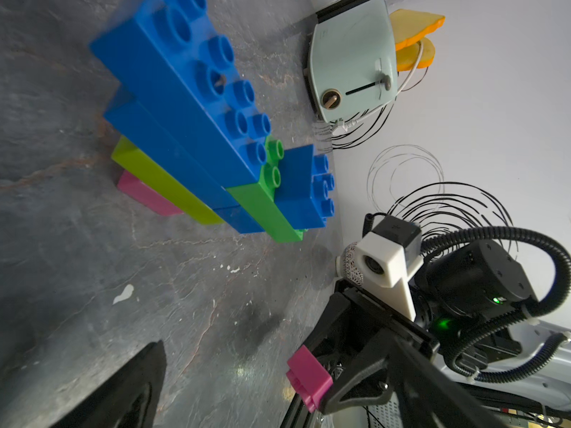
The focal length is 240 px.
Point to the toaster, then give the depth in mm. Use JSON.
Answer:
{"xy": [353, 63], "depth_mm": 444}

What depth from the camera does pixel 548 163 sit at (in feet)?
1.881

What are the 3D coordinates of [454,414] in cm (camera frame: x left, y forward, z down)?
(-4.4, 6.3, 4.9)

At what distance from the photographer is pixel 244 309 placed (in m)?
0.216

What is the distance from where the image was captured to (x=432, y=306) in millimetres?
253

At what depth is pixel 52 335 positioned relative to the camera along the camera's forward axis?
3.60 inches

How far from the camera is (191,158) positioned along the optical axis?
0.096 m

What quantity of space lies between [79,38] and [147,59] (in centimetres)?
9.1

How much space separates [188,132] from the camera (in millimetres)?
84

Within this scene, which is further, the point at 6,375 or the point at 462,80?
the point at 462,80

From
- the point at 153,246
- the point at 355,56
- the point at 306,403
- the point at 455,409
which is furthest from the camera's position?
the point at 355,56

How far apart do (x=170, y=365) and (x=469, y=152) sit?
0.756 m

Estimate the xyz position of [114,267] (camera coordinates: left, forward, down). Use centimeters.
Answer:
(8.6, 11.6, 2.5)

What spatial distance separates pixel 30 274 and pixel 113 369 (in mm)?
56

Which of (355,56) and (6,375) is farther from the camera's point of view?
(355,56)

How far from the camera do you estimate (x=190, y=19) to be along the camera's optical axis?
0.226 ft

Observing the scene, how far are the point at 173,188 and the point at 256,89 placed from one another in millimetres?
209

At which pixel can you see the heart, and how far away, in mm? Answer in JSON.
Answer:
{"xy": [201, 130], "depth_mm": 83}

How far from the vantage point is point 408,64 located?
49.6cm
